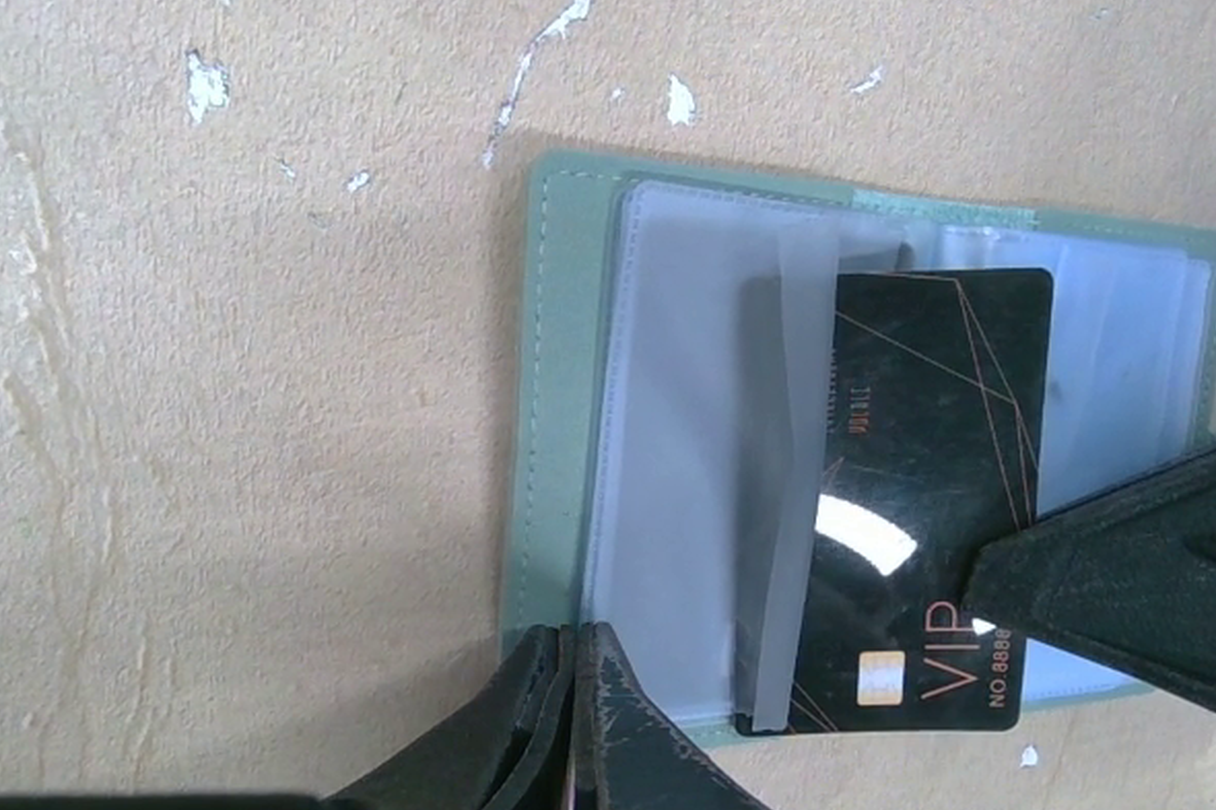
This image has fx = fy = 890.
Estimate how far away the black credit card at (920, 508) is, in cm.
16.2
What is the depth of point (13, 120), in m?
0.113
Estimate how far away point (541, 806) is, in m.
0.084
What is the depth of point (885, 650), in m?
0.162
